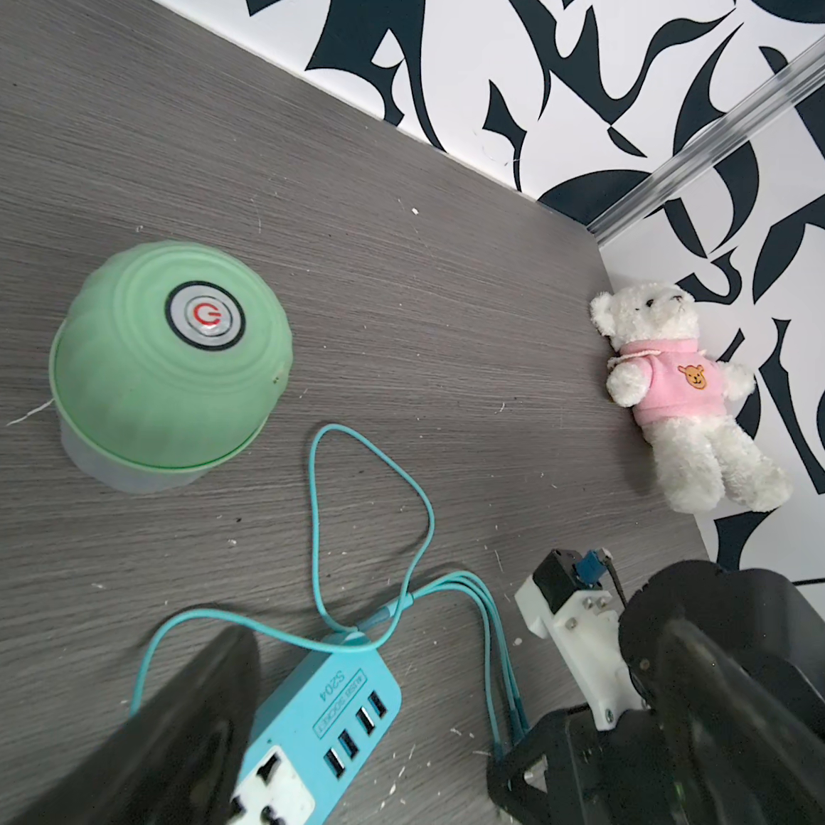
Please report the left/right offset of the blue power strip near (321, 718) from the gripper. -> left by 6.4 cm
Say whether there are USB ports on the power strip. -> Yes, the power strip has USB ports.
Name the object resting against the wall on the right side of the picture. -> It is a white teddy bear wearing a pink top.
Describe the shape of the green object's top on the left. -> The green top is a rounded dome.
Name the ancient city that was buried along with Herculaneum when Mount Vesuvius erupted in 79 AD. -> Pompeii
